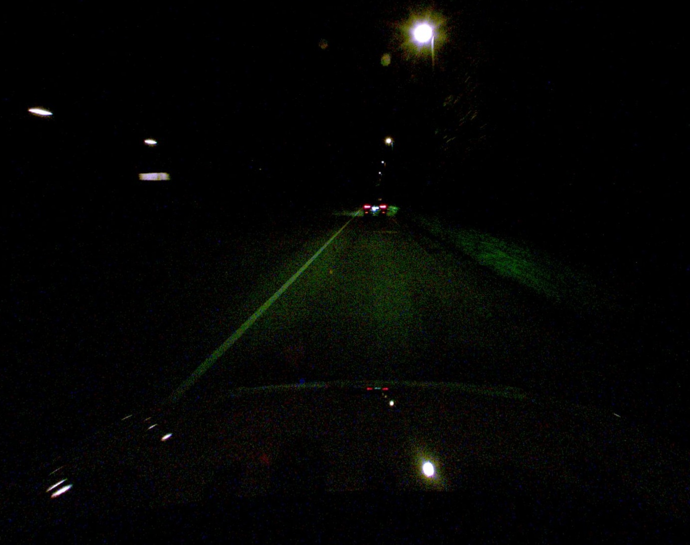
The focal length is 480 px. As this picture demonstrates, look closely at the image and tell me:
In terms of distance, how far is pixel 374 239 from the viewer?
18342 millimetres

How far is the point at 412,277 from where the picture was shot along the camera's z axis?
31.6ft

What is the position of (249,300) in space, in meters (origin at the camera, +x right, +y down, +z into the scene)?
(-1.49, 0.42, 7.72)

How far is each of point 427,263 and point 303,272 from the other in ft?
9.70

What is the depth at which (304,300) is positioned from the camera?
7577 mm

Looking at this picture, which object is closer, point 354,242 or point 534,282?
point 534,282

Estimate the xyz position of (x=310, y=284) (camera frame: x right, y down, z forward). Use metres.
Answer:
(-0.62, 0.22, 8.92)

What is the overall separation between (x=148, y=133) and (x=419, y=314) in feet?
168

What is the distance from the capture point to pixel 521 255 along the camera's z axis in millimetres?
8008

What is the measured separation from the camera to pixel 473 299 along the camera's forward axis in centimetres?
737

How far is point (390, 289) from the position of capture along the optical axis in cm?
836

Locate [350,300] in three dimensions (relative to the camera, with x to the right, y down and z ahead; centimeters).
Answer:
(9, 42, 750)

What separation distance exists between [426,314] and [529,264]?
82.9 inches

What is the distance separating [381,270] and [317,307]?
371 cm

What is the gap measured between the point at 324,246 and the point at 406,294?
8365 millimetres

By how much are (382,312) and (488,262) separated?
376 centimetres

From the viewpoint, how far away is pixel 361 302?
7344 millimetres

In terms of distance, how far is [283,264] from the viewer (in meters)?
11.7

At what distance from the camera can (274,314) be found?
22.2 ft
